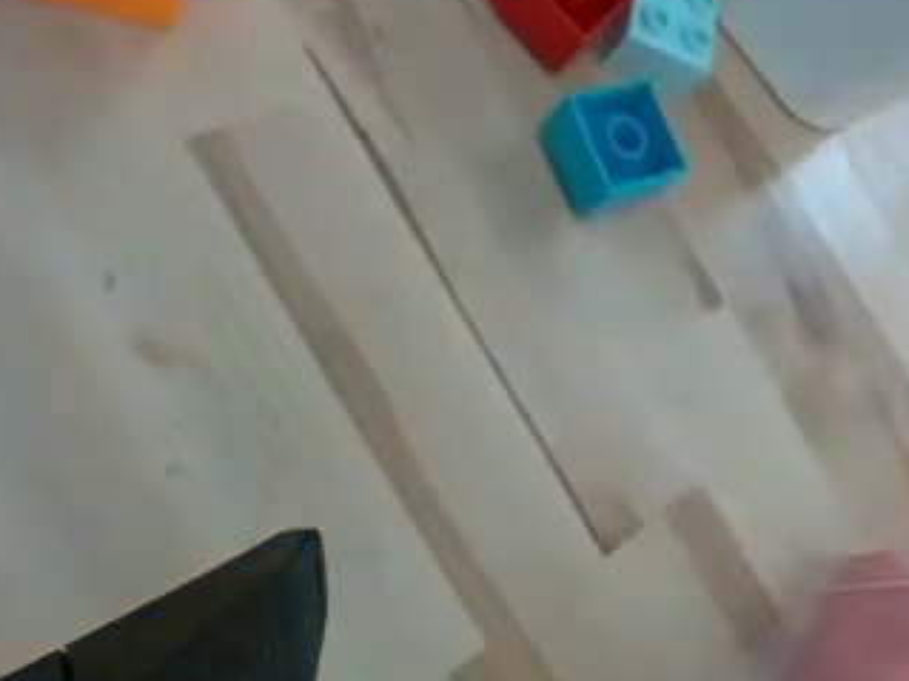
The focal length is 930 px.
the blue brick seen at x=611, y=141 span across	1.5 inches
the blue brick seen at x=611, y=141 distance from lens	10.9 inches
